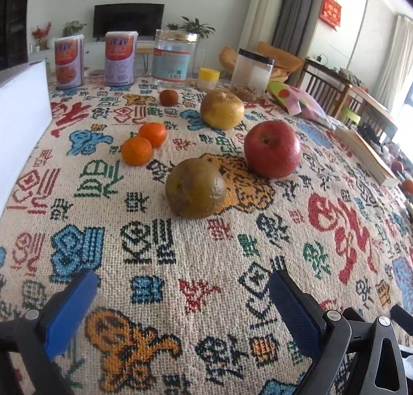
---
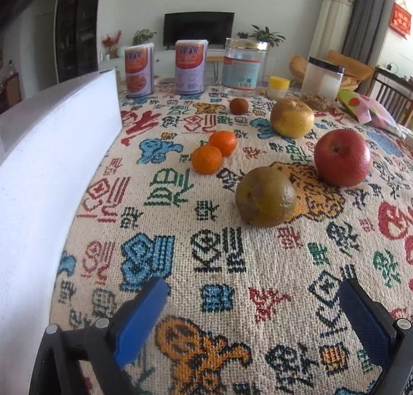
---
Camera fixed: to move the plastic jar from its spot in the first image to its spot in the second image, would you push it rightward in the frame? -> yes
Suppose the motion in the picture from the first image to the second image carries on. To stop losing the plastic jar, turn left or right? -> right
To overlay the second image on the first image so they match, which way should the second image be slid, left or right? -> left
